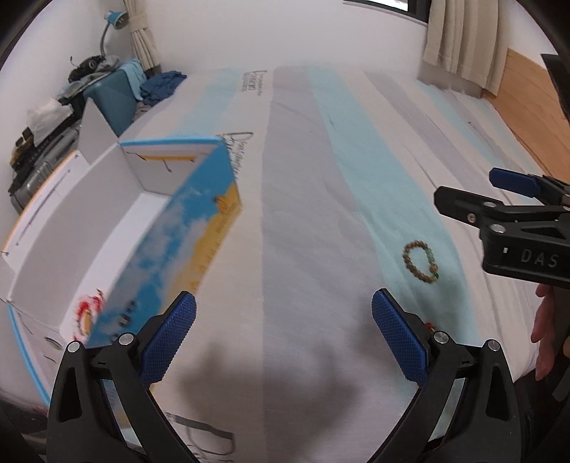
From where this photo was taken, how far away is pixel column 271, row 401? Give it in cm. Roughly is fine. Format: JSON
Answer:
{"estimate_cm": 17}
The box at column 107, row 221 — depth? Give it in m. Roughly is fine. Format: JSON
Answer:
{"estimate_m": 0.29}
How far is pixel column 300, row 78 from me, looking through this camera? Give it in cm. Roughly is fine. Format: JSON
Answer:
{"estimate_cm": 76}
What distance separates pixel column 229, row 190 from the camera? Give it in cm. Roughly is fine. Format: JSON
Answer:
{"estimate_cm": 27}
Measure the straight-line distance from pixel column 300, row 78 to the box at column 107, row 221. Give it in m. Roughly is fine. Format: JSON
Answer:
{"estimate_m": 0.88}
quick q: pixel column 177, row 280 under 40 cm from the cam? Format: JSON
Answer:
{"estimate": true}
